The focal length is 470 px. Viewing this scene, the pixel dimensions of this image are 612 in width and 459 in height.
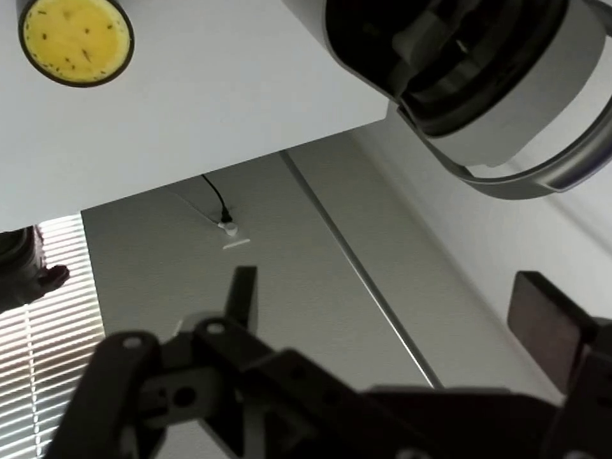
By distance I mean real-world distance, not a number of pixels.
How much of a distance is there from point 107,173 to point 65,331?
0.536 meters

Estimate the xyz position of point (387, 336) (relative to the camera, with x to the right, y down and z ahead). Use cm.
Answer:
(17.1, 22.4, 98.1)

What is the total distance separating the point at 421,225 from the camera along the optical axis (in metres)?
1.115

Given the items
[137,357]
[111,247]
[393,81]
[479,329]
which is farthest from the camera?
[111,247]

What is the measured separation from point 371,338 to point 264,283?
26.2 cm

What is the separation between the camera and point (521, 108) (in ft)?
0.730

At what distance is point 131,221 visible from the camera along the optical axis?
1.121 metres

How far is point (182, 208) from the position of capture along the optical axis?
3.750 feet

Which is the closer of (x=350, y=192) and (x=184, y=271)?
(x=184, y=271)

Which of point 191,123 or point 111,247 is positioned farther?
point 111,247

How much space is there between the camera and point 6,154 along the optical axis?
1.780ft

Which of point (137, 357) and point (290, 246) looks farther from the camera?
point (290, 246)

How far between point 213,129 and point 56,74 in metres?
0.252

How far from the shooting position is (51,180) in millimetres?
593

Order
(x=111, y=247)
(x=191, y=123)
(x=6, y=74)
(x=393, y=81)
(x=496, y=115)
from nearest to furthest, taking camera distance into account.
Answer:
(x=496, y=115)
(x=393, y=81)
(x=6, y=74)
(x=191, y=123)
(x=111, y=247)

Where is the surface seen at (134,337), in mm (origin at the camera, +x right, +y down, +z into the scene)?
(-39, 25, 107)

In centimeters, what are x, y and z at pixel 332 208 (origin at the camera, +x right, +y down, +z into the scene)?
(6.4, -5.2, 114.3)

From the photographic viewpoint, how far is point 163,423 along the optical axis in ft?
0.369

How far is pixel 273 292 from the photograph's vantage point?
1030mm

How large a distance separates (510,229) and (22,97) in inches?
30.66

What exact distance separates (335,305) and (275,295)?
0.134m

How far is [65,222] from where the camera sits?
3.786 ft

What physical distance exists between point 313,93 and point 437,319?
55.8cm
